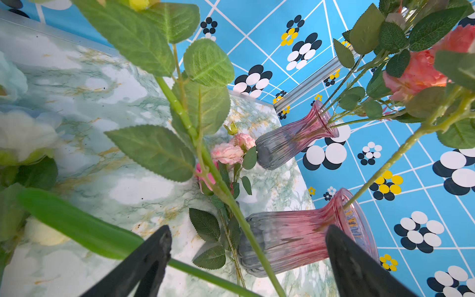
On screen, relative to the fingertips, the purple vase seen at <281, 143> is higher.
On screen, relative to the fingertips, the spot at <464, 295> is lower.
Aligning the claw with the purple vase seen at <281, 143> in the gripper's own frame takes 98 mm right and 126 mm down.
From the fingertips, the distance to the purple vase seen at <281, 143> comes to 374 mm.
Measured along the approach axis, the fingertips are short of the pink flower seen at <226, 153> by 234 mm.
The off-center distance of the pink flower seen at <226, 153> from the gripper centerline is 38 mm left.
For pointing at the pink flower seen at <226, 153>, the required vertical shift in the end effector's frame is down.
